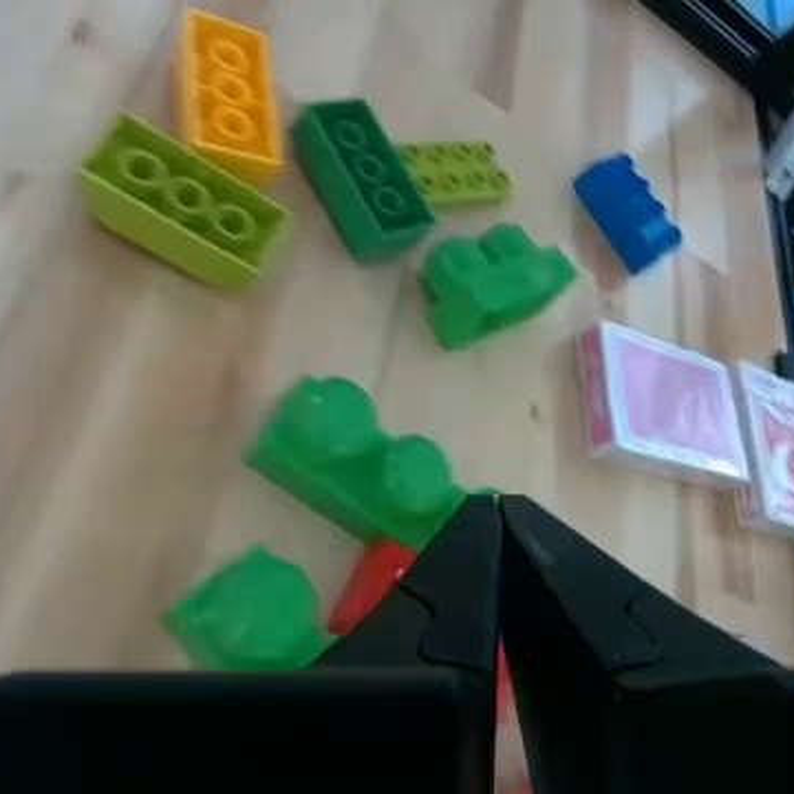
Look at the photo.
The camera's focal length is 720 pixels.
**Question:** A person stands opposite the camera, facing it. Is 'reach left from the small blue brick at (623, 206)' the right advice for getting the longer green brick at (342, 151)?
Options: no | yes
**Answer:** no

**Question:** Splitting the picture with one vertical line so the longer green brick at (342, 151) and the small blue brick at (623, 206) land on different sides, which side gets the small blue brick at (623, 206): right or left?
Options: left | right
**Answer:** right

